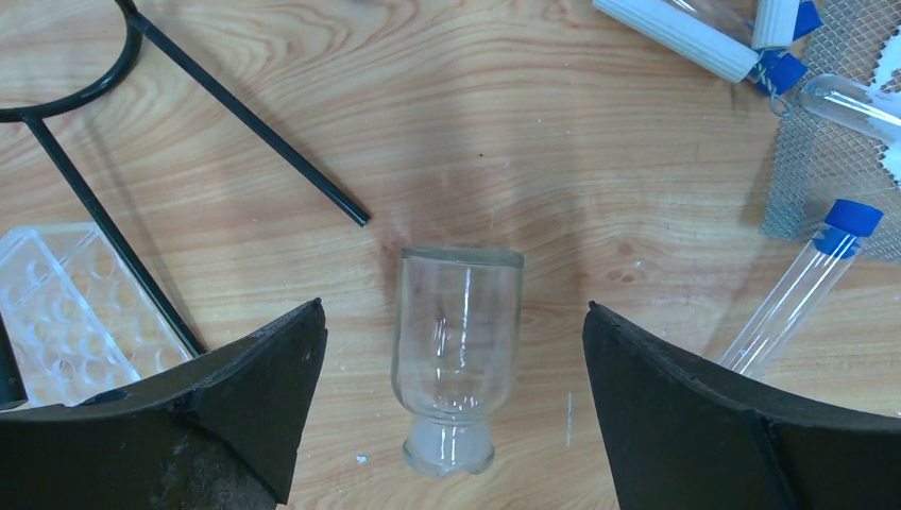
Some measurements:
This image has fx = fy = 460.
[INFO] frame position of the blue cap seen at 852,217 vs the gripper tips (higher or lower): higher
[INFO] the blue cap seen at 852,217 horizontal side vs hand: right
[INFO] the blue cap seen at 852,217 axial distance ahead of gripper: 0.8 in
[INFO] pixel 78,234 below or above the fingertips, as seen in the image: above
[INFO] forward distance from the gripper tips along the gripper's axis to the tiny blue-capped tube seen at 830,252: 0.6 in
